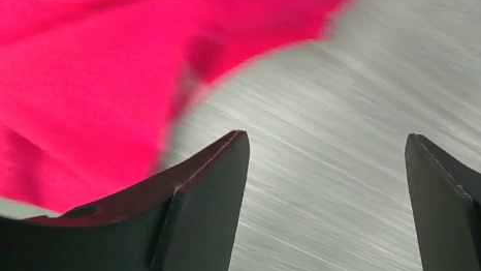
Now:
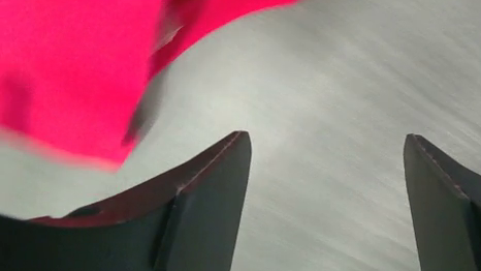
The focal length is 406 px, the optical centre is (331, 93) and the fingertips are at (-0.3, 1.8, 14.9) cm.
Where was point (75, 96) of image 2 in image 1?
[91, 155]
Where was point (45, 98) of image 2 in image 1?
[58, 159]
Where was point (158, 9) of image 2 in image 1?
[177, 58]
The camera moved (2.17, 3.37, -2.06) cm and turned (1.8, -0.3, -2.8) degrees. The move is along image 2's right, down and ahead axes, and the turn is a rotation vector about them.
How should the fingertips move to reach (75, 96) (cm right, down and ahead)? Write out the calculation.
Match in image 1: (91, 155)
Lens distortion: small
Corrected for the turn = (91, 155) rotated by (-1.8, 0.3, 2.8) degrees = (90, 156)
Shift in y = 156 - 96 = 60 px
Pixels from centre = 156 - 93 = 63 px
Depth = (focal length · move down - pixels from centre · move ahead) / shift = (406 · 3.37 - 63 · (-2.06)) / 60 = (1368.22 - (-129.78)) / 60 = 1498 / 60 = 25.0 cm
Right of the camera ≈ -16.0 cm
Down from the camera ≈ 0.2 cm
Offset = (right, down, depth) - fingertips = (-16.0, 0.2, 25.0) - (-0.3, 1.8, 14.9) = (-15.7, -1.6, 10.1) cm
If I closed now, would that point be between the fingertips? no
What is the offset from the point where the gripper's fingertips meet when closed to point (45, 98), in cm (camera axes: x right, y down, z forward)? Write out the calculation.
Match in image 1: (58, 159)
Lens distortion: small
Corrected for the turn = (58, 159) rotated by (-1.8, 0.3, 2.8) degrees = (56, 158)
Shift in y = 158 - 98 = 60 px
Pixels from centre = 158 - 93 = 65 px
Depth = (focal length · move down - pixels from centre · move ahead) / shift = (406 · 3.37 - 65 · (-2.06)) / 60 = (1368.22 - (-133.9)) / 60 = 1502.12 / 60 = 25.0 cm
Right of the camera ≈ -17.9 cm
Down from the camera ≈ 0.3 cm
Offset = (right, down, depth) - fingertips = (-17.9, 0.3, 25.0) - (-0.3, 1.8, 14.9) = (-17.6, -1.5, 10.1) cm
If I closed now, would that point be between the fingertips? no
